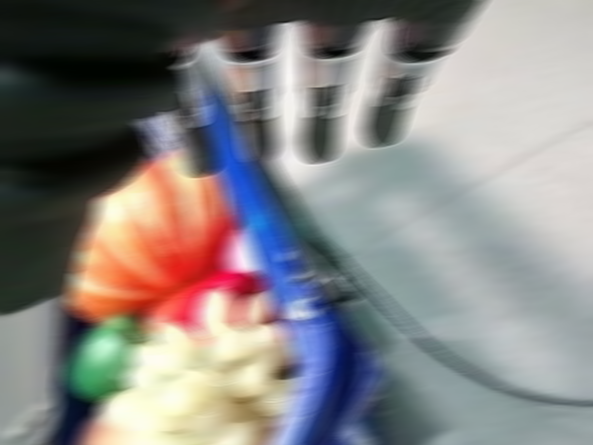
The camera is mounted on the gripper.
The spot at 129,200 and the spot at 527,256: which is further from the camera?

the spot at 527,256

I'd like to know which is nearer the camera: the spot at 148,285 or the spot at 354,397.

the spot at 354,397

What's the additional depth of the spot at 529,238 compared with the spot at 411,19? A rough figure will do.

20 inches

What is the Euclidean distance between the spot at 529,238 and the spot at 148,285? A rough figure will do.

20 inches

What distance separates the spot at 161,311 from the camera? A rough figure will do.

16 inches

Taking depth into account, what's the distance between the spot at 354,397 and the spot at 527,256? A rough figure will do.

19 inches

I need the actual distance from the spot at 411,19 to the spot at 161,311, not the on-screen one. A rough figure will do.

15 inches

